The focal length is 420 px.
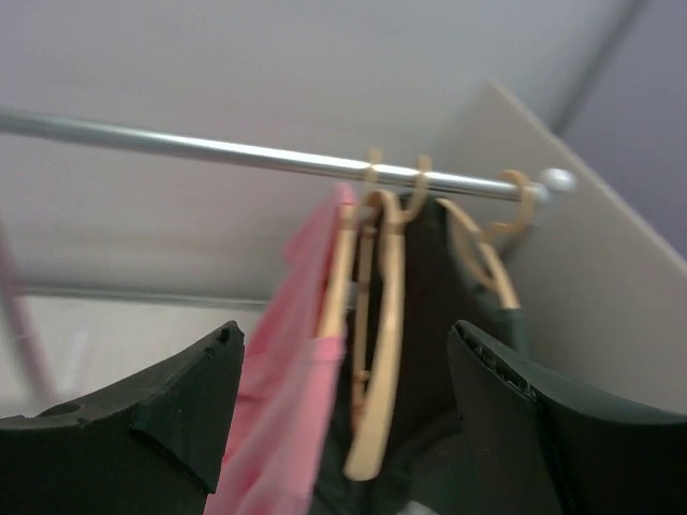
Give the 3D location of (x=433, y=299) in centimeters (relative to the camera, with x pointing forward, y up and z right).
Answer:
(54.5, -5.1, 10.9)

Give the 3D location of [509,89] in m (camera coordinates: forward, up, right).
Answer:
(0.706, 0.288, 0.270)

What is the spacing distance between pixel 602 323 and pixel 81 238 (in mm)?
836

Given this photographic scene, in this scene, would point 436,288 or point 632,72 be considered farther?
point 632,72

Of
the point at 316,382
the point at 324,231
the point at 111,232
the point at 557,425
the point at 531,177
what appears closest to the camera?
the point at 557,425

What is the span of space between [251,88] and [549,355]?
566 millimetres

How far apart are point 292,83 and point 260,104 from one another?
0.193 ft

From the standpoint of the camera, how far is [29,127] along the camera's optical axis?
0.913 feet

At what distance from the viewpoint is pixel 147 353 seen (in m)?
0.75

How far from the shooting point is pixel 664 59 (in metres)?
0.60

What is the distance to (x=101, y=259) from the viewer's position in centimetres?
79.7

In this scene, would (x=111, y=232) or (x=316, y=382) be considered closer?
(x=316, y=382)

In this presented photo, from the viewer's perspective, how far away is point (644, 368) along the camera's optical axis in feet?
1.44

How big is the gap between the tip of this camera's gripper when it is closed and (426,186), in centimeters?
26.8

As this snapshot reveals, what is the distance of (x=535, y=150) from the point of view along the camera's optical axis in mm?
584

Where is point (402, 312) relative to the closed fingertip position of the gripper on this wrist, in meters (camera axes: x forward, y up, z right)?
(0.456, -0.051, 0.078)

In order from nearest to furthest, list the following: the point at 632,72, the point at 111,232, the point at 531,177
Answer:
the point at 531,177, the point at 632,72, the point at 111,232

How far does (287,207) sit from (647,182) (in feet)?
1.93

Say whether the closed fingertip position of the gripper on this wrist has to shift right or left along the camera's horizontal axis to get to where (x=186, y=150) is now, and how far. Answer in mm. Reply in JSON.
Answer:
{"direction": "left", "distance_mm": 119}

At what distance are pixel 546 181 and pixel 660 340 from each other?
19.8 centimetres

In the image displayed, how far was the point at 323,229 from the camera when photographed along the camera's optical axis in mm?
514

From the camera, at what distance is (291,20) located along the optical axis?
0.57m

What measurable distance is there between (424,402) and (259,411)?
311 mm

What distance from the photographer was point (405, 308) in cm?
60.0

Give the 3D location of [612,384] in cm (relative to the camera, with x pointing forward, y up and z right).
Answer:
(47.4, -14.1, 29.9)

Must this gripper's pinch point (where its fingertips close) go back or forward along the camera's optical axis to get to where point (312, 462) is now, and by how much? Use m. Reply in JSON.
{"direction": "forward", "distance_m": 0.188}

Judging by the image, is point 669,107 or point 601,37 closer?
point 669,107
